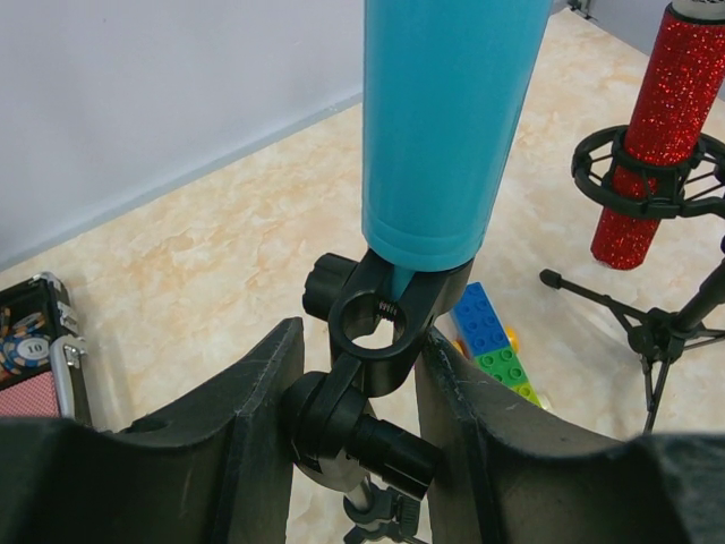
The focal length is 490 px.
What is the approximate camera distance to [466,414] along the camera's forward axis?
8.1 centimetres

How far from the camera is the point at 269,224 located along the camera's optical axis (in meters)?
0.544

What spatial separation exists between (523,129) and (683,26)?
349 millimetres

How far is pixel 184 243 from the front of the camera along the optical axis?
54.0cm

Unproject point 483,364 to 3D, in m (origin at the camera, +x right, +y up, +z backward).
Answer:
(0.095, -0.073, -0.388)

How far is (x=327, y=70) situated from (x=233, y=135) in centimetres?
14.6

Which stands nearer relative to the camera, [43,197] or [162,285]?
[162,285]

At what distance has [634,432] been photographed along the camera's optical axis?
1.301 feet

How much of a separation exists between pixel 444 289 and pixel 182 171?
56.5 cm

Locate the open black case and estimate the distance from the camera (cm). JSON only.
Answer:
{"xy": [64, 375], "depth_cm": 39.7}

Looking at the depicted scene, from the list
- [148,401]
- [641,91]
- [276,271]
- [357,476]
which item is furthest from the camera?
[276,271]

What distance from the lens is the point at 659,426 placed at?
0.398 meters

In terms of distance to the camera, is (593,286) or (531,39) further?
(593,286)

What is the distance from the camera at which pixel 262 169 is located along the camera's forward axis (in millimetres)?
592

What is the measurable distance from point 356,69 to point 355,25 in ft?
0.195

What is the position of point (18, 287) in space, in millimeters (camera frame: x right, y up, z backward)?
(-343, -15, -480)

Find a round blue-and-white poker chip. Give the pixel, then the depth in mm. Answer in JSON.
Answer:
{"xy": [34, 350], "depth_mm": 447}

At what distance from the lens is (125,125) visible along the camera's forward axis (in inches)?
21.13

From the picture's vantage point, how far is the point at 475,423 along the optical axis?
0.076 metres
